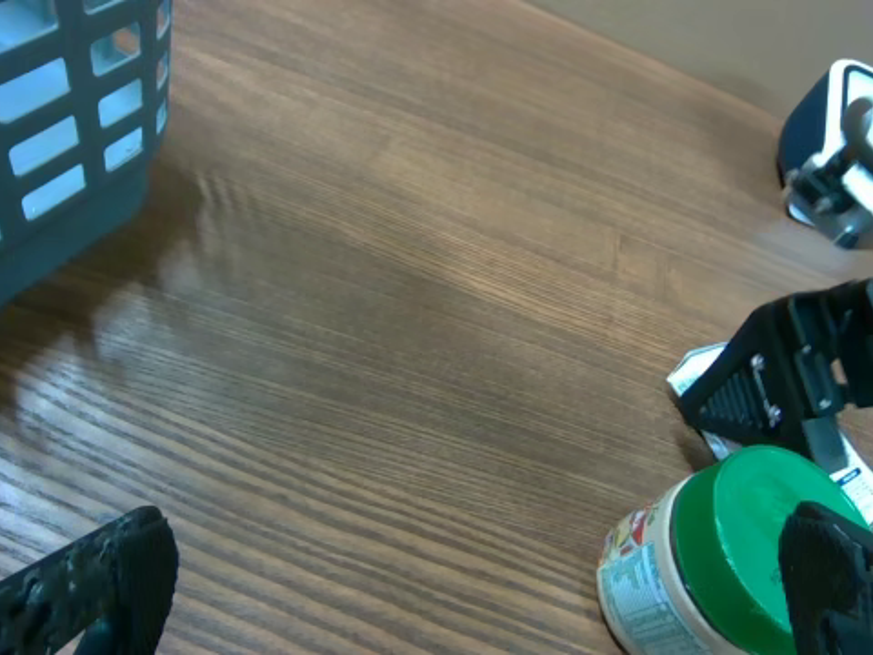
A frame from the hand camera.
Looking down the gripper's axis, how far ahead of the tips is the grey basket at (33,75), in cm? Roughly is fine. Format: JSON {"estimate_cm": 12}
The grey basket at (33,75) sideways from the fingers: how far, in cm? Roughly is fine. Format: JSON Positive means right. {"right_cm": -13}
